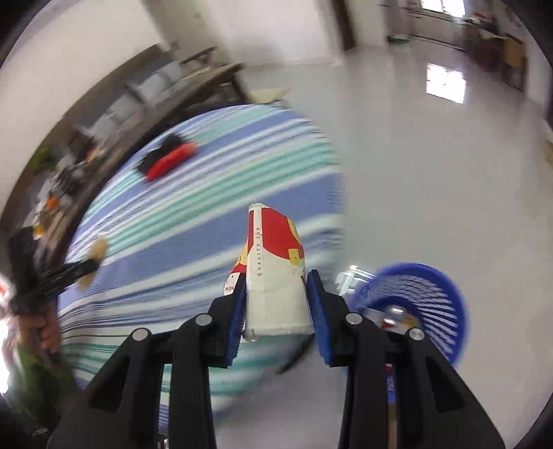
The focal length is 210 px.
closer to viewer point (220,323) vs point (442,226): point (220,323)
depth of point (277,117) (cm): 33.8
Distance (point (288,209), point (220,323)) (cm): 15.4
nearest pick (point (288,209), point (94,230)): point (288,209)
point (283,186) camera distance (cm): 23.5
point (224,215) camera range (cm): 23.7
